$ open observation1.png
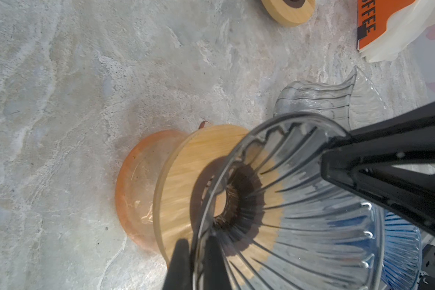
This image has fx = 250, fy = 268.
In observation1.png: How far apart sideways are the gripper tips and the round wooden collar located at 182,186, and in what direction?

0.6 cm left

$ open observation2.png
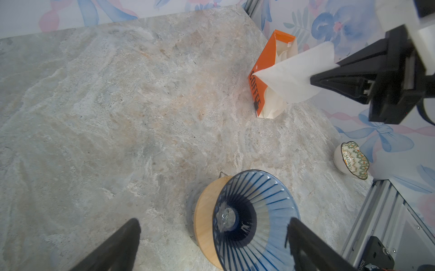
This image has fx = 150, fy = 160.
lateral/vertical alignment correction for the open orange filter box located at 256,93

11.4 cm right, then 0.7 cm up

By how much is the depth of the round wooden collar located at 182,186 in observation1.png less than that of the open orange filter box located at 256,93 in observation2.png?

24.1 cm

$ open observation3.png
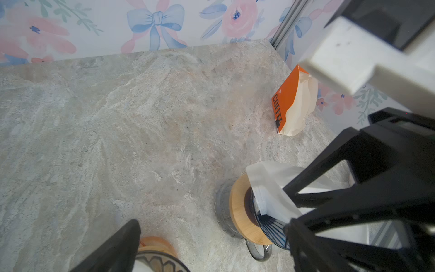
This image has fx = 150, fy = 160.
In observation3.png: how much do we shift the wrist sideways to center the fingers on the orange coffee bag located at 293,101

21.2 cm right

